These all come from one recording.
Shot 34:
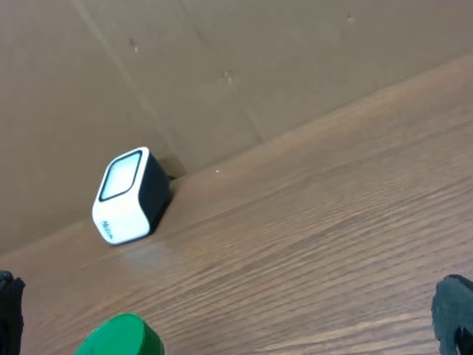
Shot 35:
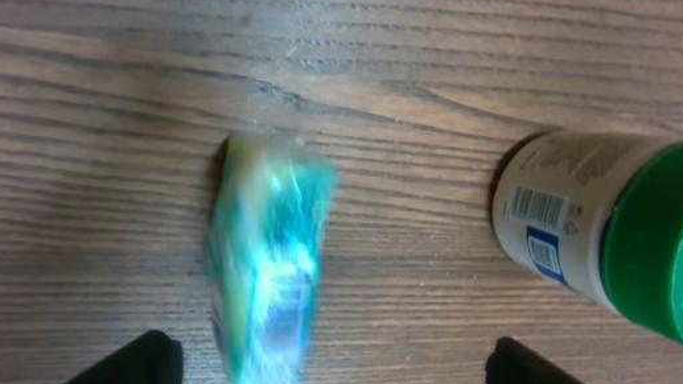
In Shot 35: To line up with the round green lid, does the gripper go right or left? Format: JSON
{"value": "right"}
